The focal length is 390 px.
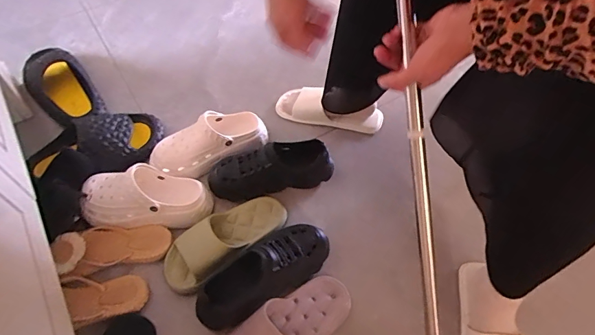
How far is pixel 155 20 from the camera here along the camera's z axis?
1207 millimetres

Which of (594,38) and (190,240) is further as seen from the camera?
(190,240)

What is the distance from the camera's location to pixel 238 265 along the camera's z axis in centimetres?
65.7

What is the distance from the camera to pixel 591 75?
1.078 feet

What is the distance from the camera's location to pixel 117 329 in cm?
67.0

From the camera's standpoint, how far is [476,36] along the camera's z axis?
14.15 inches

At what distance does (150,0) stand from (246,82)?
1.627 ft

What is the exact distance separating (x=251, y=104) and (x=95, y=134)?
37.0 centimetres

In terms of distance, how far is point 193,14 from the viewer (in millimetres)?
1239

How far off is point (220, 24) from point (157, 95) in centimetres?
32.6

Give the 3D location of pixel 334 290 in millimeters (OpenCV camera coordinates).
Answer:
(68, 226, 717)

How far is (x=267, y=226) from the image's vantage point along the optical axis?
2.533 ft

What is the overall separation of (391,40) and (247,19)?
80.8 cm

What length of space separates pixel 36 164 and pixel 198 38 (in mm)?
580

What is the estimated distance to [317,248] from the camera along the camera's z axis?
0.72 m

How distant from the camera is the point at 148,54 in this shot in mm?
1135

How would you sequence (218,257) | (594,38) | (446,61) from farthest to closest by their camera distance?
(218,257) > (446,61) > (594,38)

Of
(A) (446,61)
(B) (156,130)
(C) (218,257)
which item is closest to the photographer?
(A) (446,61)

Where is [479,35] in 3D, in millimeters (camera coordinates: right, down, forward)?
(167, -121, 356)

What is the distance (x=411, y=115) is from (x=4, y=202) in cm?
89.8

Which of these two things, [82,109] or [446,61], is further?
[82,109]

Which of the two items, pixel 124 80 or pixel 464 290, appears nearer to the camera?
pixel 464 290

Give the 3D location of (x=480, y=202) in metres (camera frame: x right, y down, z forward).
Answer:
(0.313, 0.059, 0.667)
